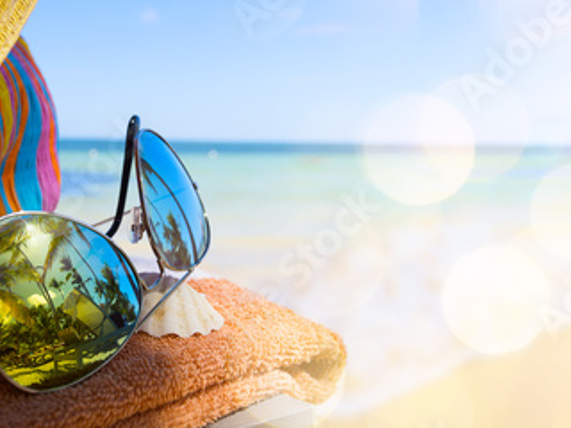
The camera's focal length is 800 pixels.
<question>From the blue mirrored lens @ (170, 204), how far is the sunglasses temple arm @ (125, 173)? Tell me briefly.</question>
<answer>The distance is about 29 mm.</answer>
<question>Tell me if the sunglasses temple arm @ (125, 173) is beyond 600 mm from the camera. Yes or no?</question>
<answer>no</answer>
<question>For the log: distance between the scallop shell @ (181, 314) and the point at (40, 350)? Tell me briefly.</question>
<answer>Approximately 59 mm.</answer>
